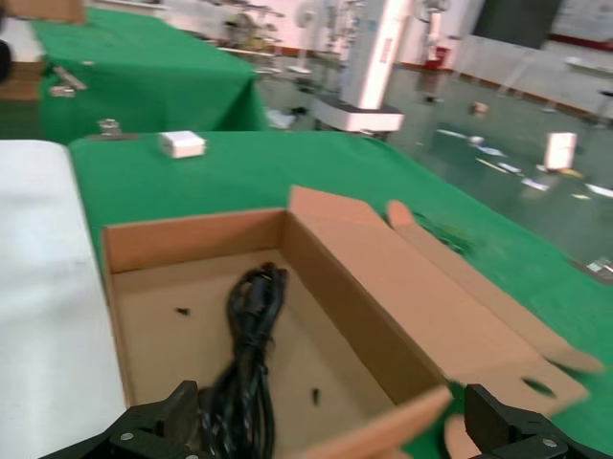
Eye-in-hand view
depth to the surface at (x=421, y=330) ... 11.4 inches.
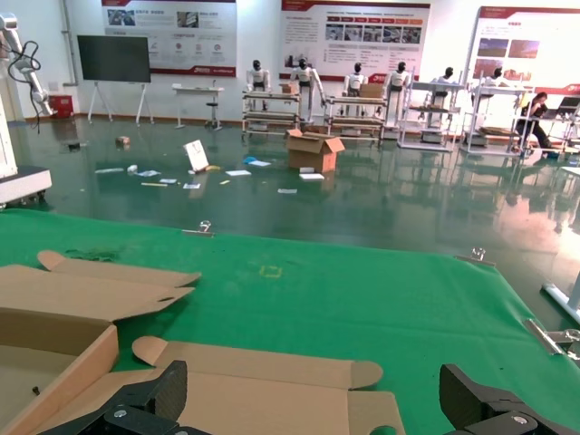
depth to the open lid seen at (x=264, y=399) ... 14.9 inches.
